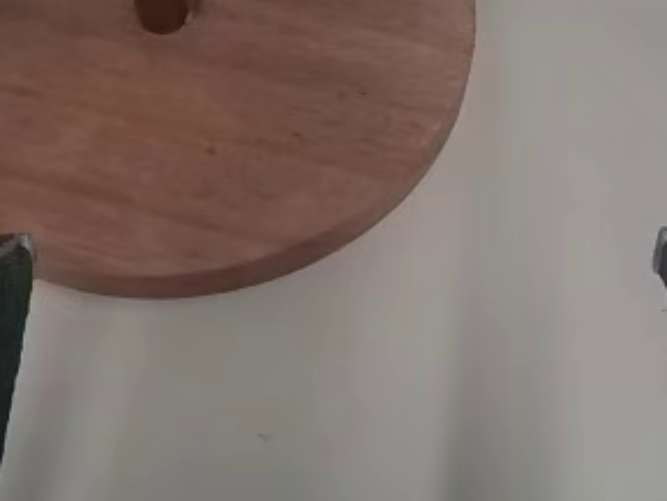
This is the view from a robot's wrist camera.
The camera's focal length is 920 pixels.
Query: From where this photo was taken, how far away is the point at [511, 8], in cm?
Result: ~22.4cm
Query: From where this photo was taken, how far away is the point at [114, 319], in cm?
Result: ~18.4cm
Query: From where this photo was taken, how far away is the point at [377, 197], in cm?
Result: ~18.8cm
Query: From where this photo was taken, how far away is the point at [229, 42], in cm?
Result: ~20.7cm
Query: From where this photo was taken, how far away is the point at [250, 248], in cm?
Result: ~18.3cm
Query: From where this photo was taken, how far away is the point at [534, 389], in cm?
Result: ~17.8cm
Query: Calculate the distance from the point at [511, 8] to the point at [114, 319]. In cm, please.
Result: ~12.2cm
